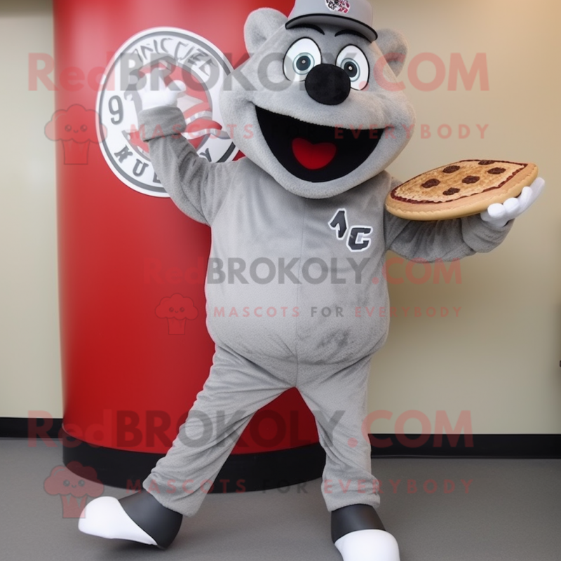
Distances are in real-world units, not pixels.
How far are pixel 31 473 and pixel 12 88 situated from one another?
1.21 m

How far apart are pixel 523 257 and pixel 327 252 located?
95cm

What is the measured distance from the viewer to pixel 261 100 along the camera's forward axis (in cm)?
140

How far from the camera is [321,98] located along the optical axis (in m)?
1.33

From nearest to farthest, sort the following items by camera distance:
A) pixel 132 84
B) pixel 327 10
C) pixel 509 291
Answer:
pixel 327 10, pixel 132 84, pixel 509 291

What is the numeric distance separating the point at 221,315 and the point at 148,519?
458 millimetres

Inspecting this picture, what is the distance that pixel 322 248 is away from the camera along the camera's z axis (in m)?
1.47

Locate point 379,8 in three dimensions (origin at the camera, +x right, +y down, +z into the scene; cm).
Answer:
(31, -85, 213)

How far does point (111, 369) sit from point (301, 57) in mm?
961

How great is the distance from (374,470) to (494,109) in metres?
1.17

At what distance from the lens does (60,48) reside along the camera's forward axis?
189cm

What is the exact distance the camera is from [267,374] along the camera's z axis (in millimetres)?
1517

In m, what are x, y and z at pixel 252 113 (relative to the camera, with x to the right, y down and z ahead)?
(-0.06, -0.35, 1.43)

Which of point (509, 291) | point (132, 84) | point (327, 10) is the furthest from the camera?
point (509, 291)

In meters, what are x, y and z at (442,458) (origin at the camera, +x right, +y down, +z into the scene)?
(0.51, 0.56, 2.15)

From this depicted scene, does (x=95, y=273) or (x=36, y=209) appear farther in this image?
(x=36, y=209)

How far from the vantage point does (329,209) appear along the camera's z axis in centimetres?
149

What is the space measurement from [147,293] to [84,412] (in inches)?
15.8

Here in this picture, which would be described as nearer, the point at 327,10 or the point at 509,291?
the point at 327,10

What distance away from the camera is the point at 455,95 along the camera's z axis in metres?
2.14

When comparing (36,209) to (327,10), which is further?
(36,209)

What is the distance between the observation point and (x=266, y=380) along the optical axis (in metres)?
1.52

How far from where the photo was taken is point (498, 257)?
2.16 metres
